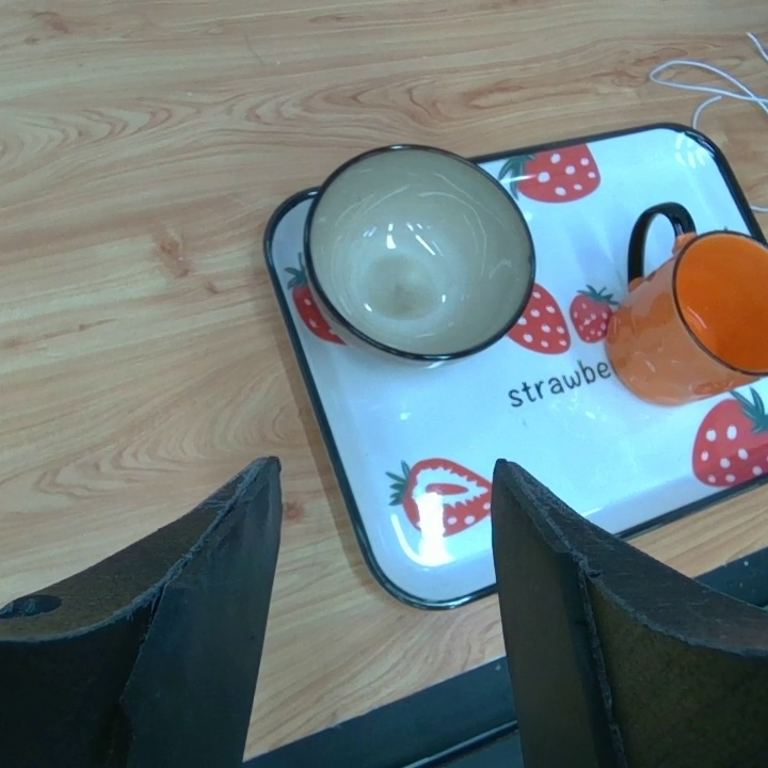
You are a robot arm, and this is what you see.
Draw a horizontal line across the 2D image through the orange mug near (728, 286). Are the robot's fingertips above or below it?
Below.
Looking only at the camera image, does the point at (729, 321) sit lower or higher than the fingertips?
Higher.
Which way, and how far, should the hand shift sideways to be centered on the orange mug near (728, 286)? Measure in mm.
Right 210 millimeters.
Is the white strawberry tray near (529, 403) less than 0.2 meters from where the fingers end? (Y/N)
N.
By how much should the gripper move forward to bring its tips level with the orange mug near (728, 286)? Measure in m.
Roughly 0.247 meters.
